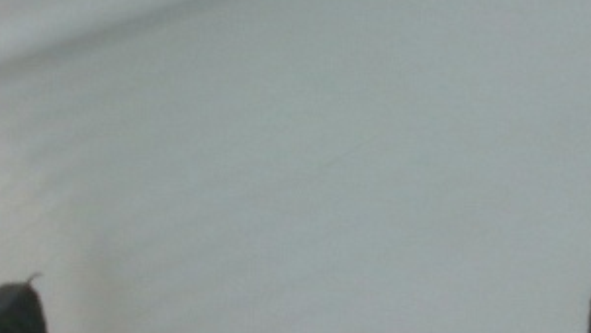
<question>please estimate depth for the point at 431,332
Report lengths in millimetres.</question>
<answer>Roughly 394 mm.</answer>
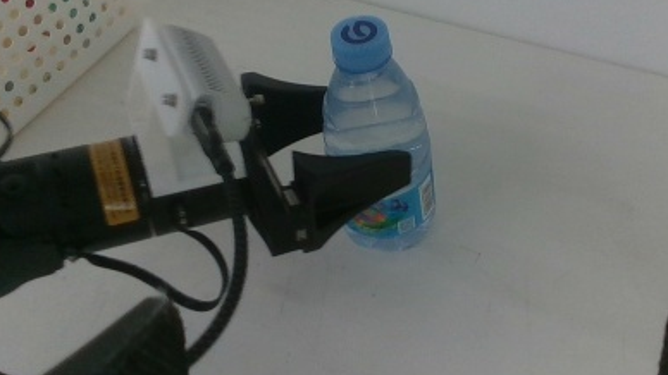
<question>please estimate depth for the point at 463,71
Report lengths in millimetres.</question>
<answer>Roughly 633 mm.</answer>
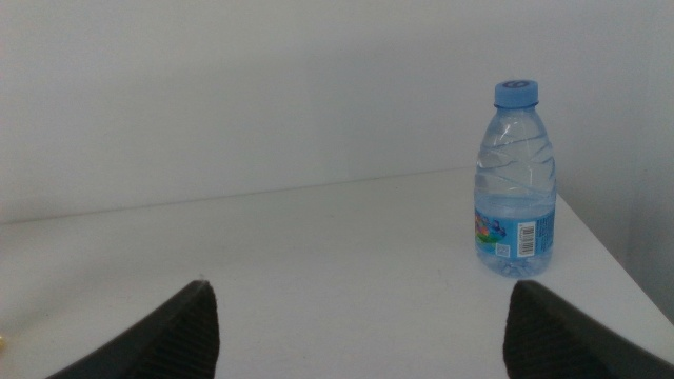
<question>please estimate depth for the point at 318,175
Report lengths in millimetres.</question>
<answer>Roughly 659 mm.</answer>
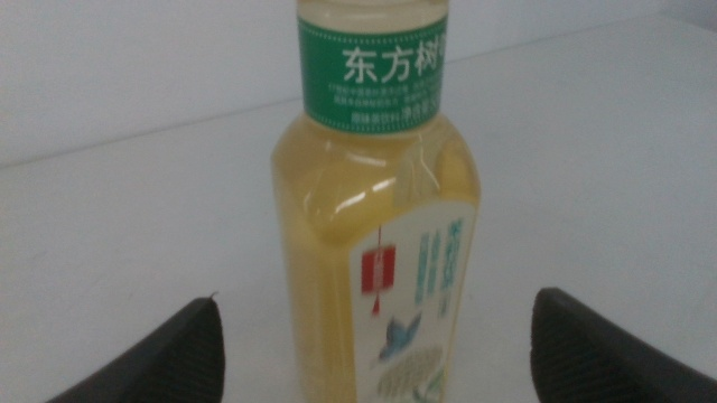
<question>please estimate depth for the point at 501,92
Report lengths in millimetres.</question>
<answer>Roughly 497 mm.</answer>
